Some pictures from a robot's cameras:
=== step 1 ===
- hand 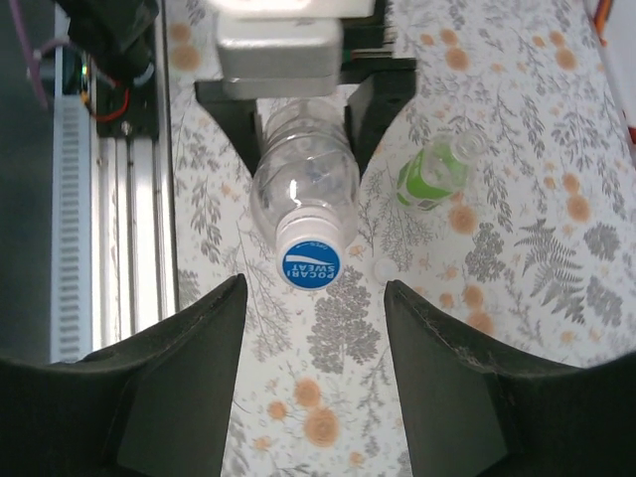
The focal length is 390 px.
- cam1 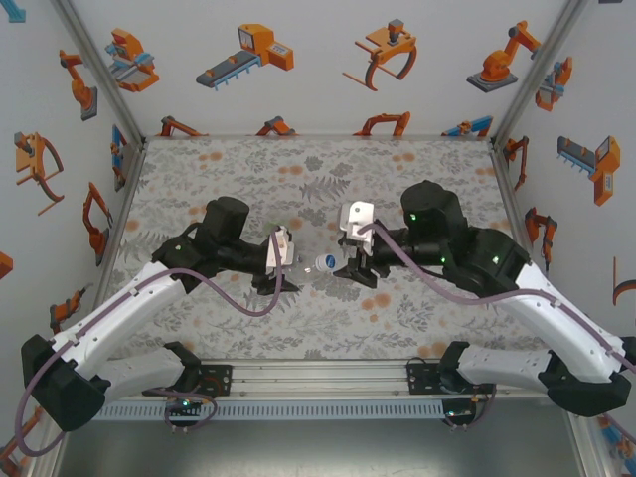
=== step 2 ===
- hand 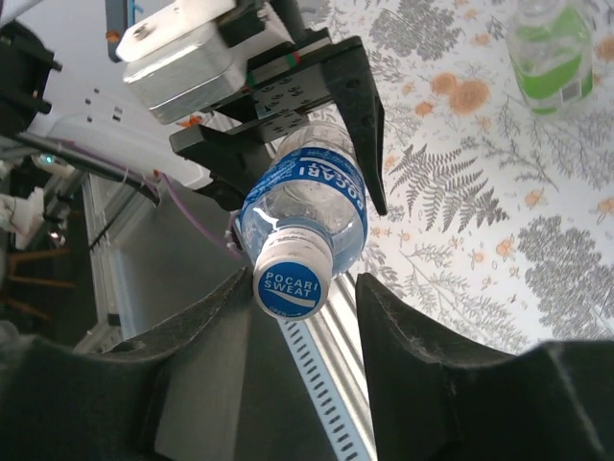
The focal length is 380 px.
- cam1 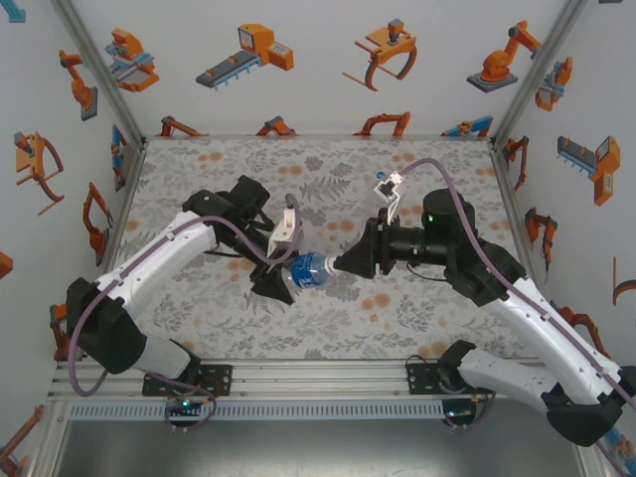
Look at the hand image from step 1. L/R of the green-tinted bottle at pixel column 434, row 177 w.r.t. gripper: Right
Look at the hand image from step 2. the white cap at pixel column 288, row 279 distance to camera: 14 cm
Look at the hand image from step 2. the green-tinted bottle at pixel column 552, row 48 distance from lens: 31 cm
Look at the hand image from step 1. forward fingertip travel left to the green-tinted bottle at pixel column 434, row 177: 24 cm
